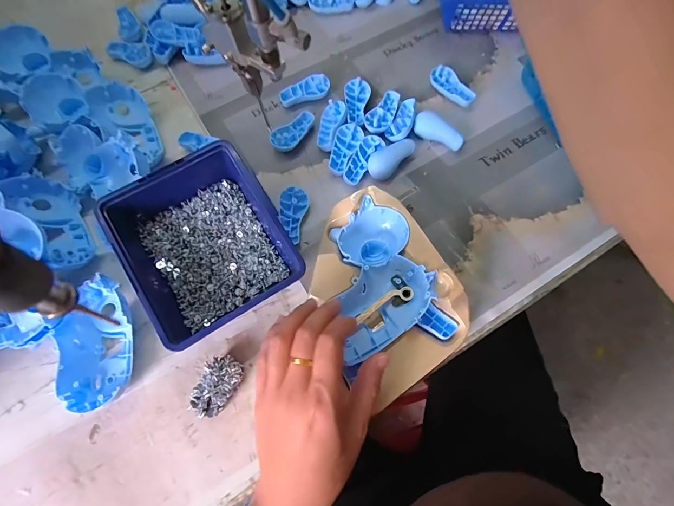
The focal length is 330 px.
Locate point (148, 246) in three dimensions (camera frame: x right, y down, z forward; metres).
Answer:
(-0.195, -0.007, 0.342)

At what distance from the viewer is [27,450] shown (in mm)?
312

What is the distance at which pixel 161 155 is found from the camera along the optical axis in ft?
1.33

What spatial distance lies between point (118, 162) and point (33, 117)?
0.361 ft

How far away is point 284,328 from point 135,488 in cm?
21.9

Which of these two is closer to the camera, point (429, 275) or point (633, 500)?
point (429, 275)

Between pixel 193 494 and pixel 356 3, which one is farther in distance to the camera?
pixel 356 3

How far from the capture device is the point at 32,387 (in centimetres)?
33.5

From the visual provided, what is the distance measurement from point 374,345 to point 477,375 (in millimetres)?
278

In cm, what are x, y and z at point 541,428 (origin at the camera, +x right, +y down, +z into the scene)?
(27.9, 24.0, 45.0)

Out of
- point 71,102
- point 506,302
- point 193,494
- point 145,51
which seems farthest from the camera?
point 145,51

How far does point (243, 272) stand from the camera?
13.85 inches

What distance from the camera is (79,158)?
1.286ft

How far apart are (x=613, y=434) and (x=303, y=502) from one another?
1.08 meters

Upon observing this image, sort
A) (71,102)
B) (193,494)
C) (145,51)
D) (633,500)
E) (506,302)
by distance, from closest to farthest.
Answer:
(193,494)
(506,302)
(71,102)
(145,51)
(633,500)

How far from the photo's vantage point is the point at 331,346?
23.1 centimetres

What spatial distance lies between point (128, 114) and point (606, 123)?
0.50 m

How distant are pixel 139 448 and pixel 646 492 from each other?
1194 millimetres

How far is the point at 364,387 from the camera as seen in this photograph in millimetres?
250

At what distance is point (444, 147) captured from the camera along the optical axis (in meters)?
0.42

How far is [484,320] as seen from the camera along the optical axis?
351 mm

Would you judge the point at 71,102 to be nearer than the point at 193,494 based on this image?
No

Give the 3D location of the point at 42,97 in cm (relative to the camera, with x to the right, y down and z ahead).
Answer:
(-34.0, -18.0, 38.2)
